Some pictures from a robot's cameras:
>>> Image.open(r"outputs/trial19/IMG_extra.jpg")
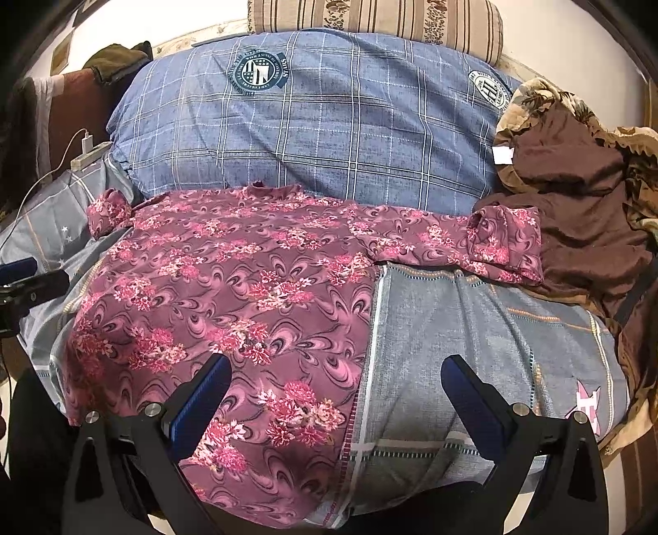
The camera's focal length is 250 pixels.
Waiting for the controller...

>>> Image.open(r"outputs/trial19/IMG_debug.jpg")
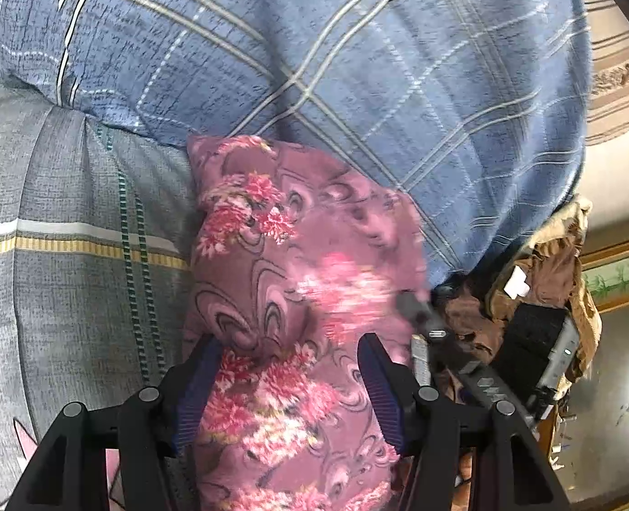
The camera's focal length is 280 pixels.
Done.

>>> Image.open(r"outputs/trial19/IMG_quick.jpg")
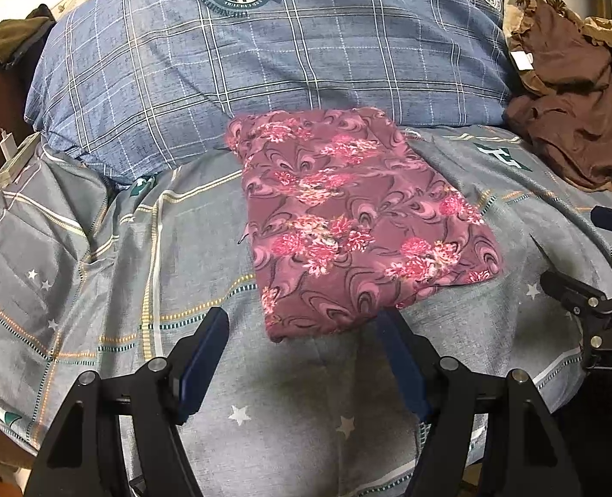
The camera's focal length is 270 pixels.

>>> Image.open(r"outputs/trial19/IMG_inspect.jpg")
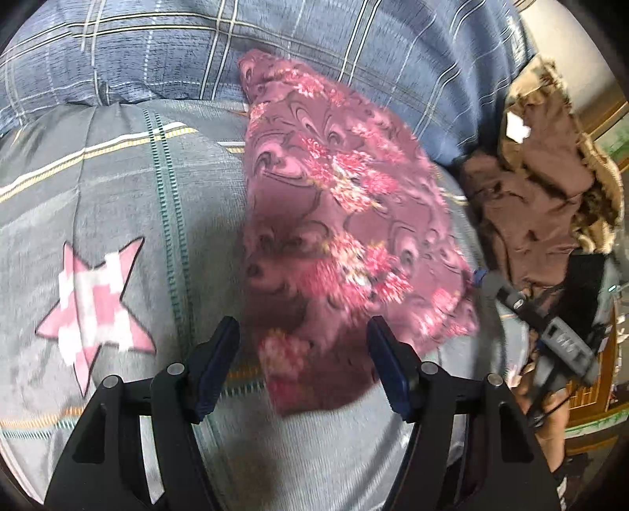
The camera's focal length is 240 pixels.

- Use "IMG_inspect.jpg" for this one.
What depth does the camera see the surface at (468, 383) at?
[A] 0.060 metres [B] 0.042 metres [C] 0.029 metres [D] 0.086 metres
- A
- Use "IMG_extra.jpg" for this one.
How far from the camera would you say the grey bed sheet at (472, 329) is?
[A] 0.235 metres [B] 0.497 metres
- A
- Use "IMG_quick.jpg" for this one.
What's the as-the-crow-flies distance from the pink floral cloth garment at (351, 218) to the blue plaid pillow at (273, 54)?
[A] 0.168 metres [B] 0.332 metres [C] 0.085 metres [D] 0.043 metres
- B
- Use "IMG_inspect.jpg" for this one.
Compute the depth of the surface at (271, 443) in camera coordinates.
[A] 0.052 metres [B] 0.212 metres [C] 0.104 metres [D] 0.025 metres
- C
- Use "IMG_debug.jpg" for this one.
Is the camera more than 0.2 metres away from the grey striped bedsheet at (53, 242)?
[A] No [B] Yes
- A
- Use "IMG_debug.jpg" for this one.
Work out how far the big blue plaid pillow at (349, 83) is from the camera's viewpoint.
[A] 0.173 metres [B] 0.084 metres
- A
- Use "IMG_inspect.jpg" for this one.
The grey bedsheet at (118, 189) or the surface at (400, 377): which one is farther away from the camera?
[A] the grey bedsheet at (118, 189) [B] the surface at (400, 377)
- A
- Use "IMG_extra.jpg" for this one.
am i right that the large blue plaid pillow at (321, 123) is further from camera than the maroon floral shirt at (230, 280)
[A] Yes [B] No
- A
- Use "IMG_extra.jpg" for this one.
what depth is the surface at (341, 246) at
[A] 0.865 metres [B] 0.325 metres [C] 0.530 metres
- B
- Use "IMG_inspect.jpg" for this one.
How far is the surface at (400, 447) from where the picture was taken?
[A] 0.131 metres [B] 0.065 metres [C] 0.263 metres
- A
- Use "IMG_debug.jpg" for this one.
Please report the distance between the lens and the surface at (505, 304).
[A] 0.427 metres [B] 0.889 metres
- A
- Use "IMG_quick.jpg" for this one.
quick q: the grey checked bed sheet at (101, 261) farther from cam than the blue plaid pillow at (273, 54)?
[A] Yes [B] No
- B
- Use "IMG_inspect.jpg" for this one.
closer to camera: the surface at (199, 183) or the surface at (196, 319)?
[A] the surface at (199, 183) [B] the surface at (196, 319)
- B
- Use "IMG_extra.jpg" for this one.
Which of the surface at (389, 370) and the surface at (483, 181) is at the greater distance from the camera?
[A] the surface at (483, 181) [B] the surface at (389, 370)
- A
